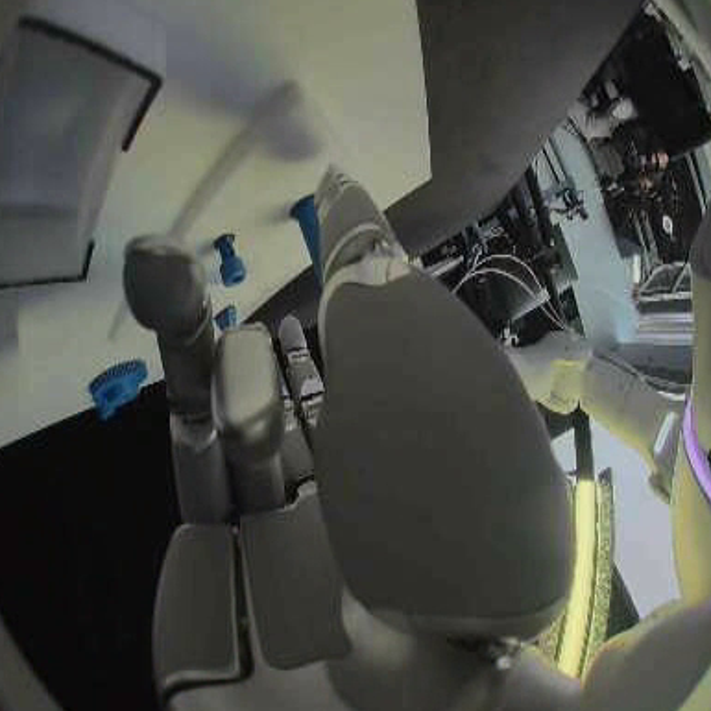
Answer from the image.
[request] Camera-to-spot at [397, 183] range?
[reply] 181 mm.
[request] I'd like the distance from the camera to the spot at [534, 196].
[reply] 440 mm.
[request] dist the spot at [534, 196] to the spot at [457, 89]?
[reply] 524 mm.
